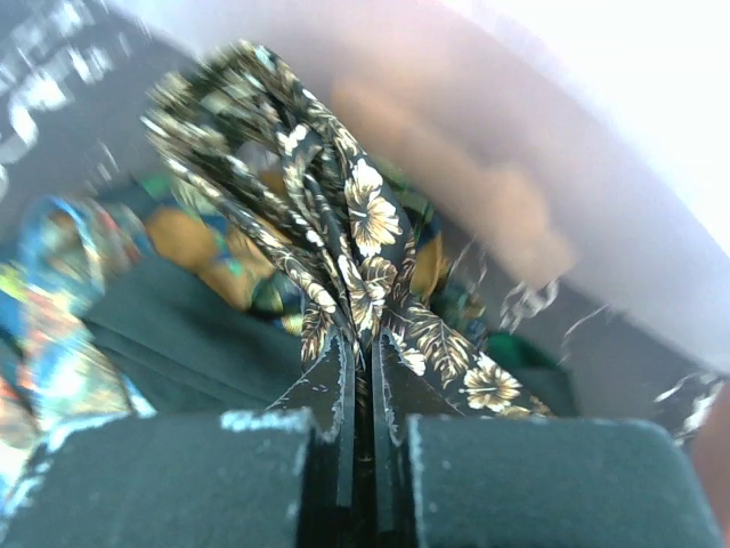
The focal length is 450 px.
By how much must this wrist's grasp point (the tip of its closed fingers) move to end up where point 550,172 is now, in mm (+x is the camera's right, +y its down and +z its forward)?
(75, -62, 30)

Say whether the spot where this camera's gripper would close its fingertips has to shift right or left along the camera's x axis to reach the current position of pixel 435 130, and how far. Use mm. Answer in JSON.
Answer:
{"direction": "right", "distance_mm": 32}

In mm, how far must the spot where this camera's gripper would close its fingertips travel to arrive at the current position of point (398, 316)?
23

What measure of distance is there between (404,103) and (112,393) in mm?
191

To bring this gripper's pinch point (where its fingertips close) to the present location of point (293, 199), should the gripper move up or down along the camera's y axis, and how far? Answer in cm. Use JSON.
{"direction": "up", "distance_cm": 4.4}

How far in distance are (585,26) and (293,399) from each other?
138 mm

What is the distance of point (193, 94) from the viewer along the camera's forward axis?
13.8 centimetres

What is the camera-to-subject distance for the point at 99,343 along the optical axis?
0.658 ft

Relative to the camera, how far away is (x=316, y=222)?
13.5cm

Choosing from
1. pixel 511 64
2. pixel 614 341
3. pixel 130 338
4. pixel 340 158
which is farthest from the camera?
pixel 614 341

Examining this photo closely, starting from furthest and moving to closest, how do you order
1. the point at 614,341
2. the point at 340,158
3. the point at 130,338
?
the point at 614,341 > the point at 130,338 > the point at 340,158

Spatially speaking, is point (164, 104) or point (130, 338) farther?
point (130, 338)

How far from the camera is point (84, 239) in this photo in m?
0.207

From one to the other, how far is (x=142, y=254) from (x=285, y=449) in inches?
8.18

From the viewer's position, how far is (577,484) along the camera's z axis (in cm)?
3.1

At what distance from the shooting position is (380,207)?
129mm

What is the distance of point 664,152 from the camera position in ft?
0.472

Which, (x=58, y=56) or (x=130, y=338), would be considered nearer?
(x=130, y=338)

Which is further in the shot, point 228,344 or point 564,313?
point 564,313

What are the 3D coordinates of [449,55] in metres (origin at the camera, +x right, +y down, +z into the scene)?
(0.030, -0.084, 0.168)

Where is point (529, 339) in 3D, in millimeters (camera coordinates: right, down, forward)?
(102, 39, 284)

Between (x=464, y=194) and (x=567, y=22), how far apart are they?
0.095m

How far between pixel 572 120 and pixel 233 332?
0.571 feet

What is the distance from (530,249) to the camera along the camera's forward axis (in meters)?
0.215

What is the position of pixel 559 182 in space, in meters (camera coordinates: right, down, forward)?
(0.077, -0.039, 0.179)

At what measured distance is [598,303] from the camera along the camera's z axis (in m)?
0.291

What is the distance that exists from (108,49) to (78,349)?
22.5 cm
